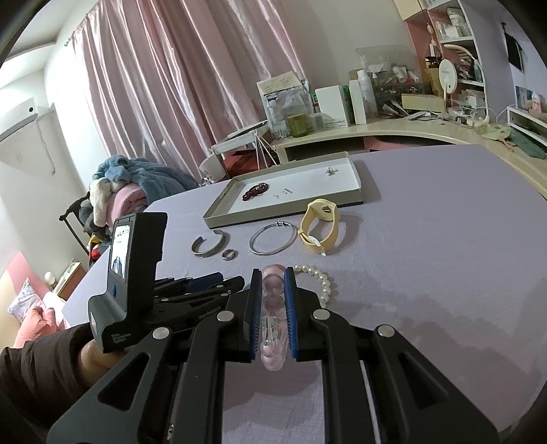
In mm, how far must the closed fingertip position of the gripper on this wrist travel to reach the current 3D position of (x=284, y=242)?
177

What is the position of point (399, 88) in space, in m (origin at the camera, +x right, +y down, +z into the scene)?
(0.634, -0.672, 0.759)

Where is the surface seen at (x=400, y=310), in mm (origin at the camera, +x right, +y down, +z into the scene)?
(121, 85, 162)

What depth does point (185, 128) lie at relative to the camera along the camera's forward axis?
1.155m

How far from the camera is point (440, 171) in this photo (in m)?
0.312

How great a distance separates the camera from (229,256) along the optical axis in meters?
0.313

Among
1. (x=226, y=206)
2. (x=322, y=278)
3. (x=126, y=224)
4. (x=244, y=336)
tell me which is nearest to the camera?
(x=244, y=336)

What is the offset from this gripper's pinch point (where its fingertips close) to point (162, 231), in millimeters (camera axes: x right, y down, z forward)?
(-86, -29, 18)

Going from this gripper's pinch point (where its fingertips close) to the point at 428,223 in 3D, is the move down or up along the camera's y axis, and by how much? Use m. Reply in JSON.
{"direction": "up", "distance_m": 0.034}

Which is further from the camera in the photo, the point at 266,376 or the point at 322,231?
the point at 322,231

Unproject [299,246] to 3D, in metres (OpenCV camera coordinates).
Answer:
(0.036, 0.033, 0.288)

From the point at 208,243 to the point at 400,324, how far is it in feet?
1.079

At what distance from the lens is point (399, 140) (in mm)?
650

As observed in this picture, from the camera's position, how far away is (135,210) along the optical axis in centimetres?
100.1

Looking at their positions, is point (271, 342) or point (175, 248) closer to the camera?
point (271, 342)

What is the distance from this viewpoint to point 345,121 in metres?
0.781

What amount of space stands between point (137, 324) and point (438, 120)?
1067 mm

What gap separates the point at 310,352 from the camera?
0.211ft

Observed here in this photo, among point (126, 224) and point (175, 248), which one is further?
point (175, 248)

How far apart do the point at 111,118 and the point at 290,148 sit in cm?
149.5

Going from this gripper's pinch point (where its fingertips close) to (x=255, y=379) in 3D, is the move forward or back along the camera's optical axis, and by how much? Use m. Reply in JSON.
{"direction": "forward", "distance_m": 0.026}

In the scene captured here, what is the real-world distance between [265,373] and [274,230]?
0.221m

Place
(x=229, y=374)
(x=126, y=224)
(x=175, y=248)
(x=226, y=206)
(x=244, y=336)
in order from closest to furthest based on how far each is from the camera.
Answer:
(x=244, y=336) → (x=126, y=224) → (x=229, y=374) → (x=175, y=248) → (x=226, y=206)

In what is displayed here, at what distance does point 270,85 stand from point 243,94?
0.233m

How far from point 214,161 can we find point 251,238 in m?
0.621

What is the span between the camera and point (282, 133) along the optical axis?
0.843 meters

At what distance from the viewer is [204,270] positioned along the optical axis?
0.311 meters
